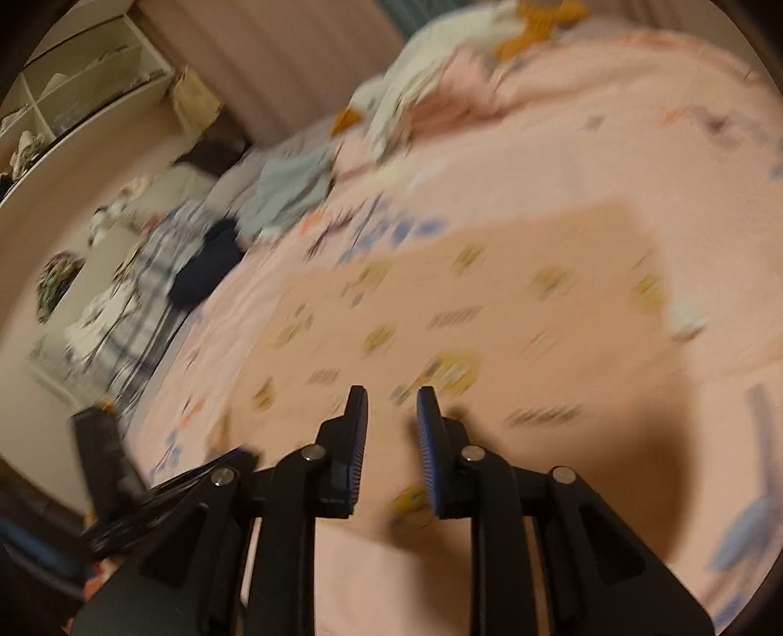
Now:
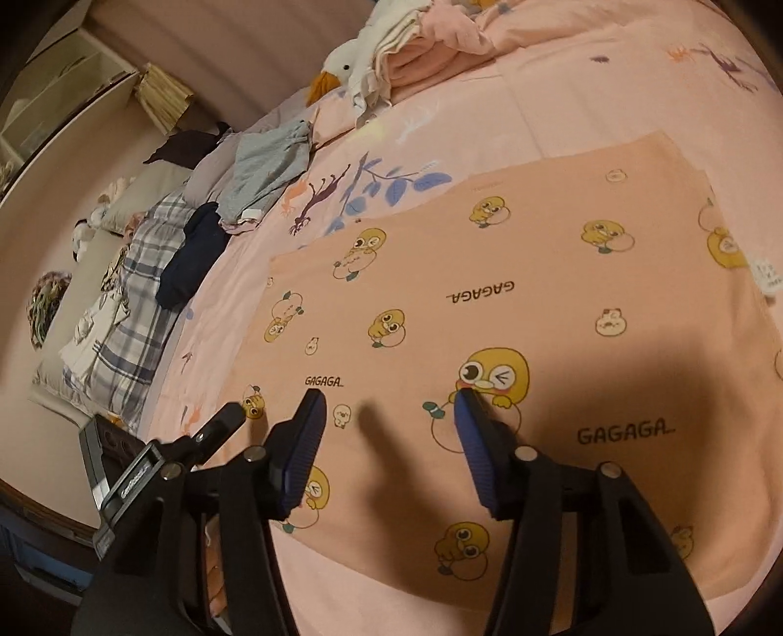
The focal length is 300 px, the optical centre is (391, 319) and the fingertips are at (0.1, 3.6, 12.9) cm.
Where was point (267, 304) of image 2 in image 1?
[279, 317]
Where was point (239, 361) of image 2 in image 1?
[248, 363]
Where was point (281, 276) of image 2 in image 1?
[294, 294]
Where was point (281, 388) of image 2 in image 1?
[287, 385]
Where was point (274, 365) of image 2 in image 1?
[280, 369]
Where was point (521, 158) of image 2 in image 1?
[506, 212]
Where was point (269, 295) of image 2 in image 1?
[281, 310]
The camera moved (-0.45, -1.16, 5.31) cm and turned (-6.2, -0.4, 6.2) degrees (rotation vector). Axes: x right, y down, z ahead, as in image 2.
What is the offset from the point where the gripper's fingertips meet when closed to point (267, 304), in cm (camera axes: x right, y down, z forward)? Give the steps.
Same point in image 1: (279, 317)
Lens distortion: too large to triangulate
Depth by eye ≈ 27.2 cm
Right of the camera ≈ -11.9 cm
Down from the camera ≈ -1.5 cm
From the fingertips = (right, down, depth) − fingertips = (-11.9, -1.5, 27.2) − (0.1, 3.6, 12.9) = (-12.0, -5.1, 14.3) cm
Between the fingers? no
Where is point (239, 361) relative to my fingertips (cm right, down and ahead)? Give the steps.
Same point in image 1: (248, 363)
Lens distortion: too large to triangulate
Depth by eye ≈ 25.3 cm
Right of the camera ≈ -14.3 cm
Down from the camera ≈ 3.9 cm
From the fingertips = (right, down, depth) − fingertips = (-14.3, 3.9, 25.3) − (0.1, 3.6, 12.9) = (-14.4, 0.3, 12.4) cm
Between the fingers? no
